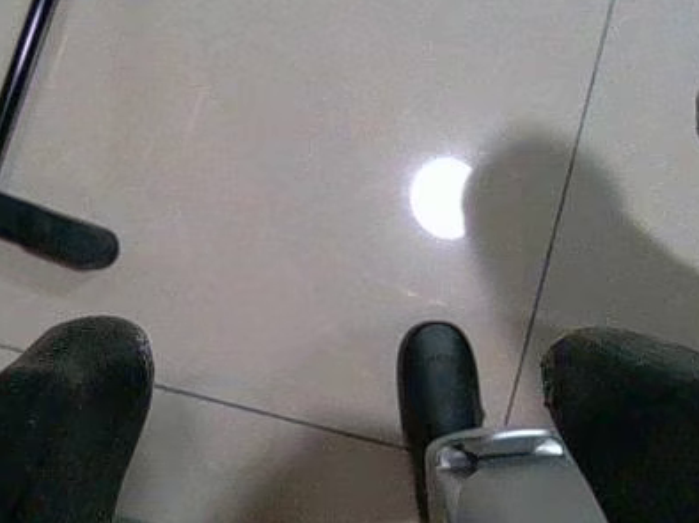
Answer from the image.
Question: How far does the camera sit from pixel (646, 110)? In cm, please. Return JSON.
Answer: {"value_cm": 65.6}

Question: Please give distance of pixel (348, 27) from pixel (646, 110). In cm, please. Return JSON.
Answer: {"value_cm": 27.6}

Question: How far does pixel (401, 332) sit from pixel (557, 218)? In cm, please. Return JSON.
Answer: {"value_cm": 17.4}

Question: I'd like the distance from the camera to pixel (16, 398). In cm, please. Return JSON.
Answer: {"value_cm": 6.9}

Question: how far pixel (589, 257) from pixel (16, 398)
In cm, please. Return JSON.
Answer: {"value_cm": 64.0}

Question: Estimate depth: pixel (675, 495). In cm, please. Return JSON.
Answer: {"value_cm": 7.6}

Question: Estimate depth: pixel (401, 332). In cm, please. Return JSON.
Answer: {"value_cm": 65.8}

